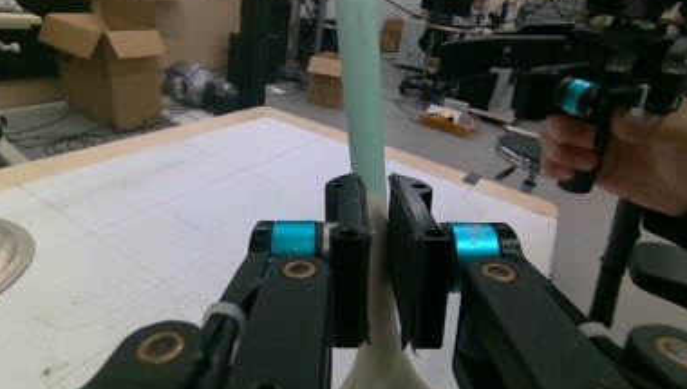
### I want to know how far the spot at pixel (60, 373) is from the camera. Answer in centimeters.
23.7 cm

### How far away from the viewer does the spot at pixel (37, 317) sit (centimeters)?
26.8 cm

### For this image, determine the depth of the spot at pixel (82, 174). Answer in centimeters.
44.3 cm

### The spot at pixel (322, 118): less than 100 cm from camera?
nope

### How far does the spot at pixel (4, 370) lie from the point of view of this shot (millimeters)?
233 mm

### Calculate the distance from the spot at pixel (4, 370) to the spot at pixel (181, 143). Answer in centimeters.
37.2 cm

